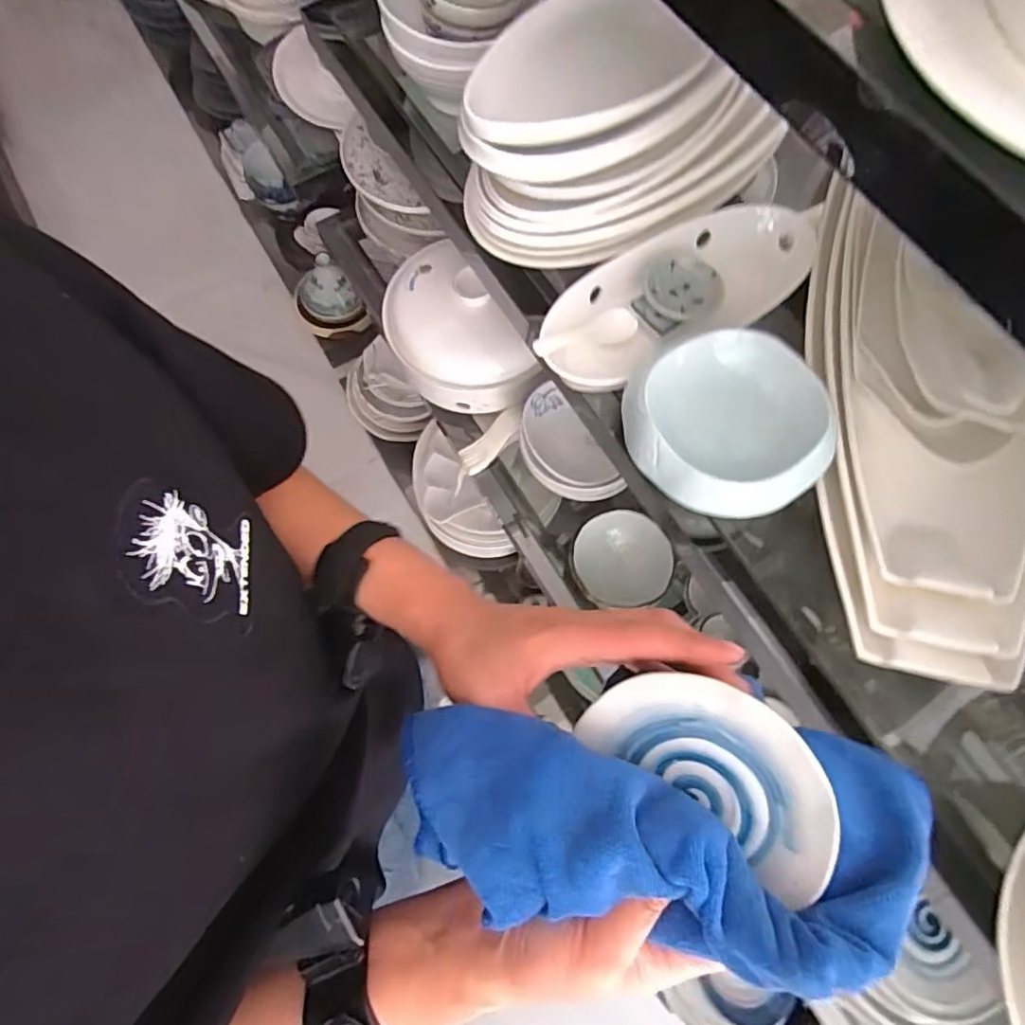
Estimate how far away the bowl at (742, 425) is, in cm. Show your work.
Edge pixels: (622, 423), (836, 423)
Real size ~ 19.6 cm
Size in pixels = 836 - 622 = 214 px
Focal length ~ 590 px
Depth = focal length * real size / size in pixels = 590 * 19.6 / 214 = 54.0 cm
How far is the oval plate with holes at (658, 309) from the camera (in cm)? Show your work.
Edge pixels: (532, 351), (820, 213)
Real size ~ 35.0 cm
Size in pixels = sqrt((820 - 532)**2 + (351 - 213)**2) = 319 px
Depth = focal length * real size / size in pixels = 590 * 35.0 / 319 = 64.7 cm
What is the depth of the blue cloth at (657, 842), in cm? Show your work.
Edge pixels: (406, 772), (922, 891)
Real size ~ 24.0 cm
Size in pixels = sqrt((922 - 406)**2 + (891 - 772)**2) = 530 px
Depth = focal length * real size / size in pixels = 590 * 24.0 / 530 = 26.7 cm
